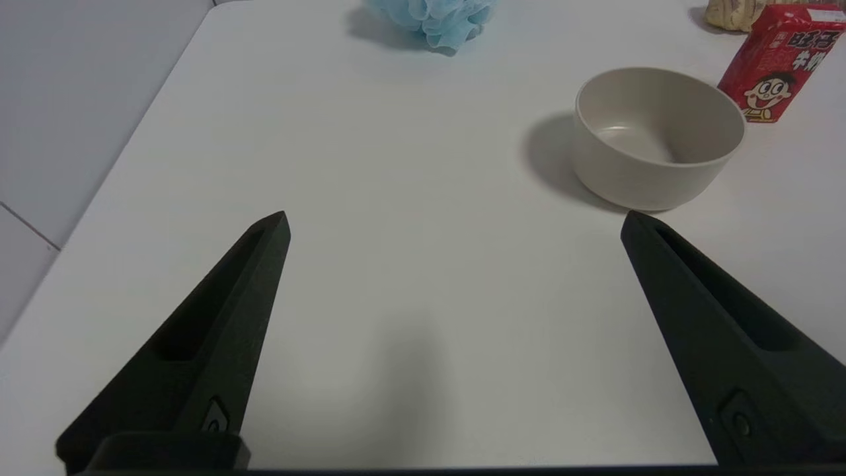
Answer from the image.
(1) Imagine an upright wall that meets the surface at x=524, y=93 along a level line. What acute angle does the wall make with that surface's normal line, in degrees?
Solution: 0°.
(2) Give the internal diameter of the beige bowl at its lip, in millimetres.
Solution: 108 millimeters.
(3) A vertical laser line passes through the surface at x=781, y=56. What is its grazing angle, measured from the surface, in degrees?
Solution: 3°.
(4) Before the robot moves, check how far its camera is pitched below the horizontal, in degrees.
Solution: 52°.
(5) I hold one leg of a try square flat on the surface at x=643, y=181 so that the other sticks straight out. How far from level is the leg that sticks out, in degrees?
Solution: 13°.
